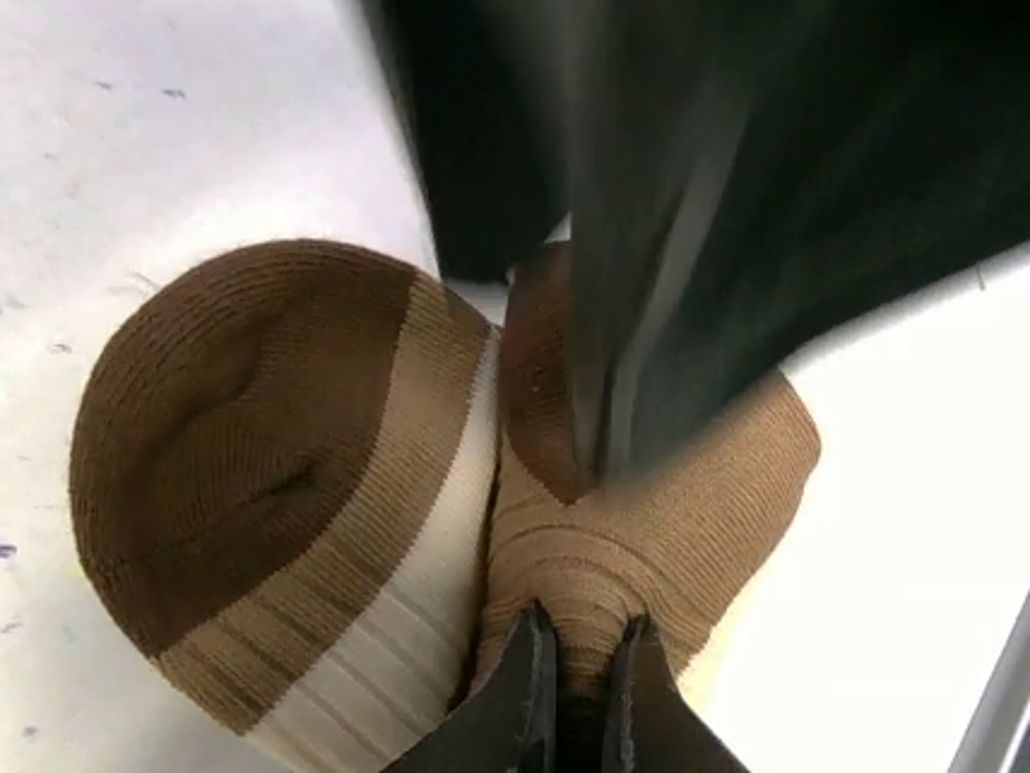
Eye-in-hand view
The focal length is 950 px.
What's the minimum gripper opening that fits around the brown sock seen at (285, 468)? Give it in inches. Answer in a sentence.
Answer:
From the image, the width of the brown sock seen at (285, 468) is estimated at 2.3in.
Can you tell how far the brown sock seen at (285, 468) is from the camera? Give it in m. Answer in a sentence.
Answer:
The distance between the lens and the brown sock seen at (285, 468) is 0.139m.
